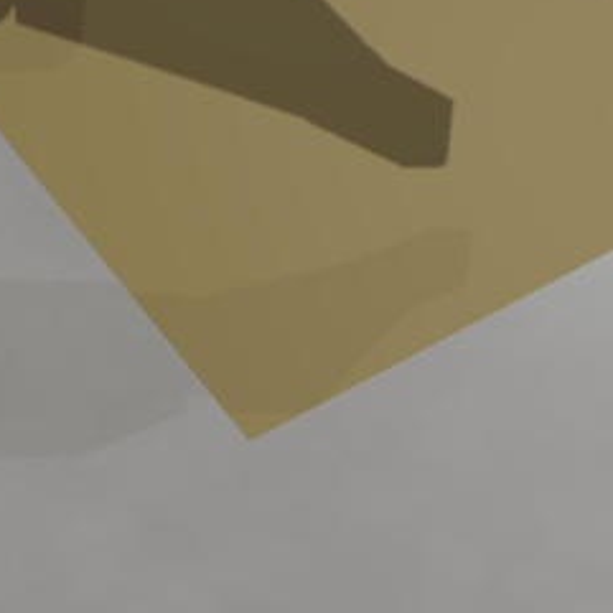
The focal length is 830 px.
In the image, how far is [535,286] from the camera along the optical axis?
6.15 inches

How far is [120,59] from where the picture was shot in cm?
12.6

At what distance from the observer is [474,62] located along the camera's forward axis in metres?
0.133

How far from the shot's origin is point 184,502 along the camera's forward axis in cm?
18.4

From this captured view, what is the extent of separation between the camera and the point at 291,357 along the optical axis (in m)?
0.159

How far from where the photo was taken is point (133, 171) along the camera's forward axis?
5.38 inches

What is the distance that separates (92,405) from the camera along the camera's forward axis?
0.169 meters
